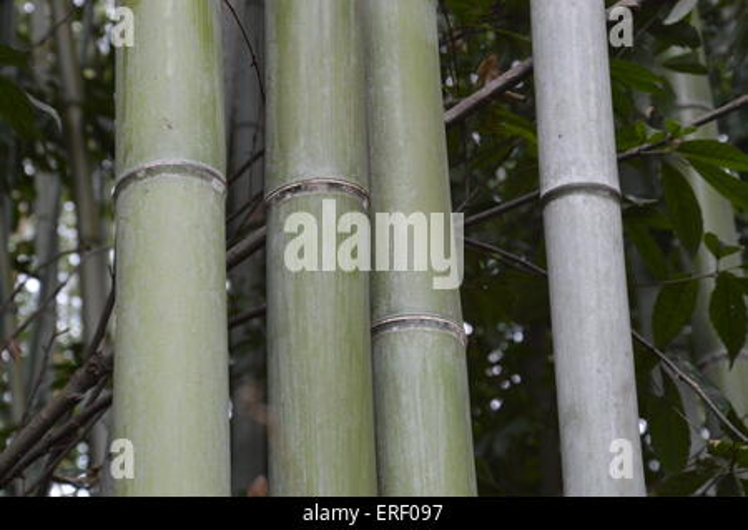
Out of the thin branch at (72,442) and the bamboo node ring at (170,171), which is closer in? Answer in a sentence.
In this photo, of the thin branch at (72,442) and the bamboo node ring at (170,171), the one closer to the camera is the bamboo node ring.
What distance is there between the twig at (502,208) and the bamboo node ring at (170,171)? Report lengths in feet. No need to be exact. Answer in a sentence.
The twig at (502,208) and the bamboo node ring at (170,171) sit about 2 ft from each other.
